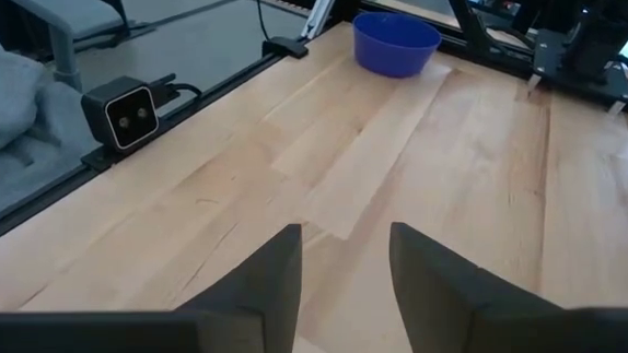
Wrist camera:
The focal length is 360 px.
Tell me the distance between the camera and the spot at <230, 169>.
31 centimeters

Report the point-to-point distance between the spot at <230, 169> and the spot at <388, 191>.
14 centimeters

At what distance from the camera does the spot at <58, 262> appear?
23 centimeters

